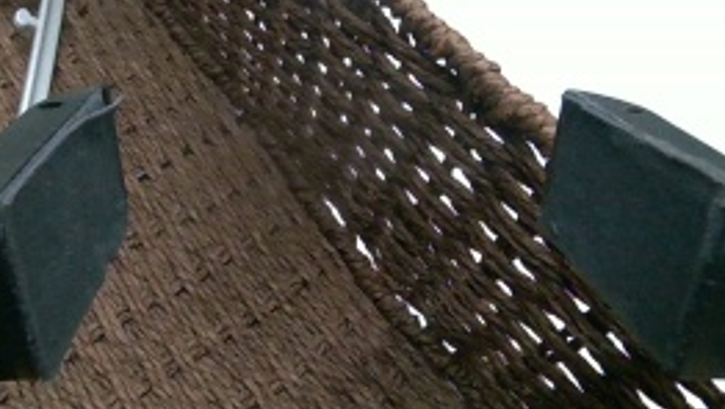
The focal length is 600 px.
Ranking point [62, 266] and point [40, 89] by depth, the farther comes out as point [40, 89].
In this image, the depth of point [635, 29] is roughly 38.1 cm.
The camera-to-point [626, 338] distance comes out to 15.9 cm.
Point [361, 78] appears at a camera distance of 19.1 cm.
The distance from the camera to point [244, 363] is 21.6 cm.
